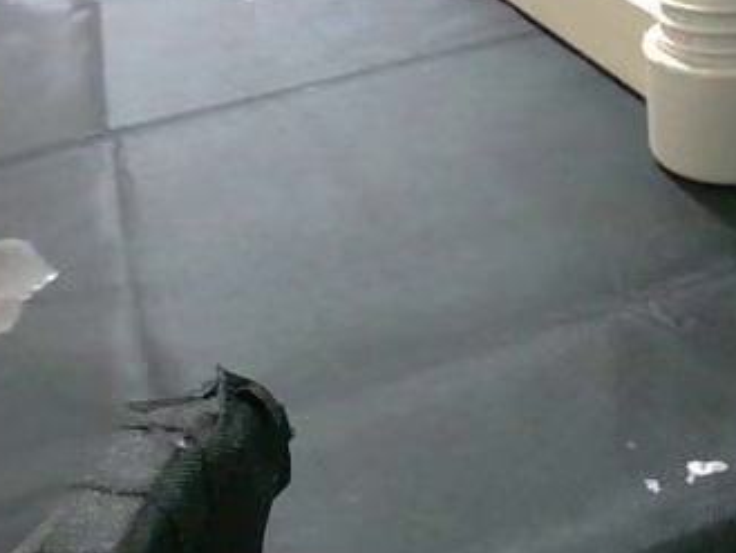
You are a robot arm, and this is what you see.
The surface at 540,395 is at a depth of 19.6 cm.
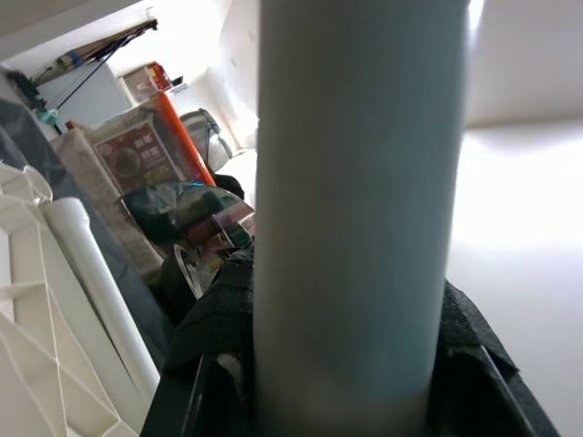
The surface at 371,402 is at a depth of 5.7 cm.
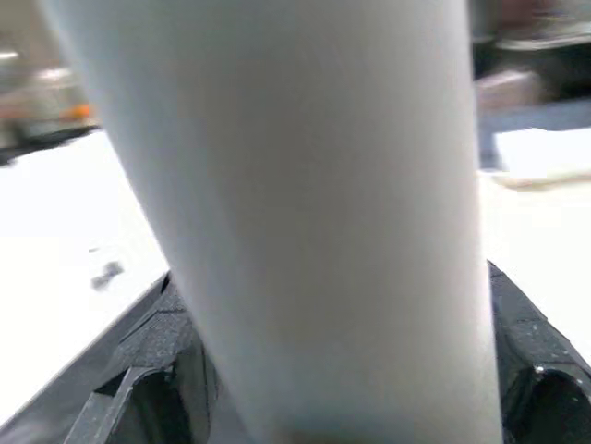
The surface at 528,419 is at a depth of 6.2 cm.
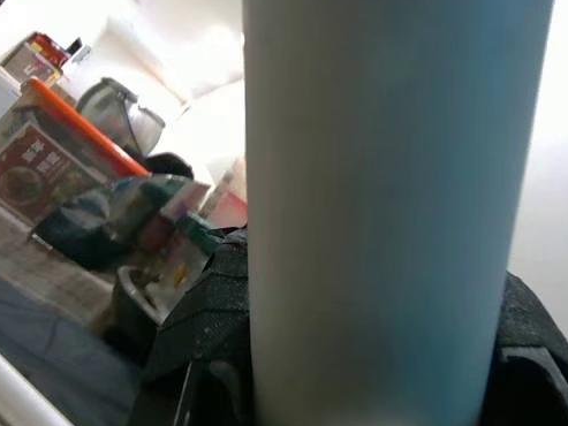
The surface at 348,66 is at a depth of 5.0 cm.
